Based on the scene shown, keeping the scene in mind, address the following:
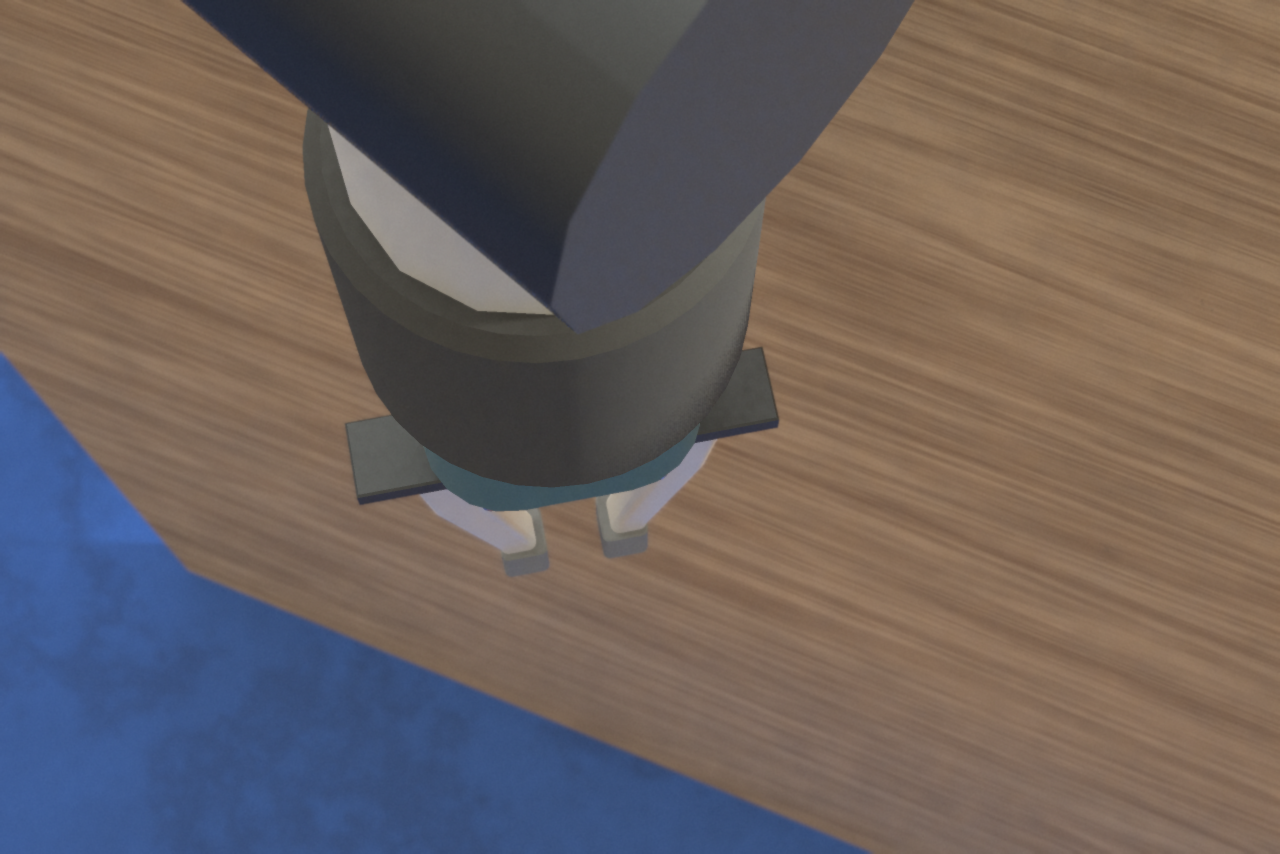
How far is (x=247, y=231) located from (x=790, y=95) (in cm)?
50.4

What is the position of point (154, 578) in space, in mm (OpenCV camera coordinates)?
(-339, 106, 1522)

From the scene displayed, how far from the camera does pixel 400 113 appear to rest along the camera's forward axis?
23.1cm

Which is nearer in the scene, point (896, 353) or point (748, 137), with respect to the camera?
point (748, 137)

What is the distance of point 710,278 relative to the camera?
31.5 cm

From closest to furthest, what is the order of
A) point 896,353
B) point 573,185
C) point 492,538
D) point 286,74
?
point 573,185 < point 286,74 < point 492,538 < point 896,353

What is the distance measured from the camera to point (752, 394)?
0.444 m

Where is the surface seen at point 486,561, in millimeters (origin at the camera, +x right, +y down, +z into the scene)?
(-77, 67, 1085)

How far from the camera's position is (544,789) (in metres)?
1.476

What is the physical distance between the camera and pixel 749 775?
1.370 metres

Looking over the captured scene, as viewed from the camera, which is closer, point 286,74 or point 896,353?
point 286,74

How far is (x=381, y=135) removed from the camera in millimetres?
238

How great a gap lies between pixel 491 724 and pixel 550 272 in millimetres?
1280

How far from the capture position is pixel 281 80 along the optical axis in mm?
247

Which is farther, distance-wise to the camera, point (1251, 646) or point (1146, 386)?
point (1251, 646)

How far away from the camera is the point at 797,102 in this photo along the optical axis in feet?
0.858

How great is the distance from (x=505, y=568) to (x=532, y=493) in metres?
0.097

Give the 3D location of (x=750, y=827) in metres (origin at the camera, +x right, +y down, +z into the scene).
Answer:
(0.075, 0.270, 1.467)

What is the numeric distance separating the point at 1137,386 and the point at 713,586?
405 mm

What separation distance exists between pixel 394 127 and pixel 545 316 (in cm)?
7.9

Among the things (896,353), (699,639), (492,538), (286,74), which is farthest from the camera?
(699,639)

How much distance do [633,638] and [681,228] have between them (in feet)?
2.846

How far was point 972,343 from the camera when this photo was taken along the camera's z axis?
1.881ft
